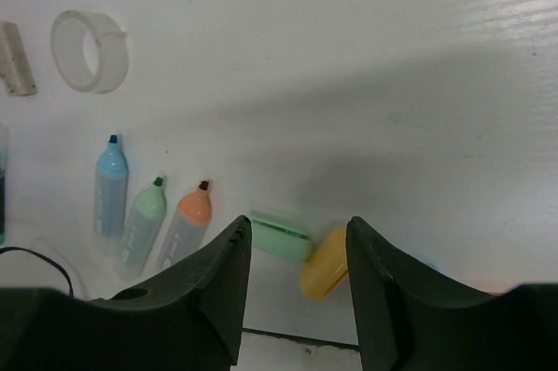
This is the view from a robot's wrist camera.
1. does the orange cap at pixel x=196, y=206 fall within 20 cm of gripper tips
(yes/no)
yes
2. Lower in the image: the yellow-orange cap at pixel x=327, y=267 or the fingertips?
the yellow-orange cap at pixel x=327, y=267
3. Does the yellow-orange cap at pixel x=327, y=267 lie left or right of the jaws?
right
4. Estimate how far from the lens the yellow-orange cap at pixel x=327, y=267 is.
20.1 cm
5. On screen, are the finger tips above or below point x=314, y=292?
above
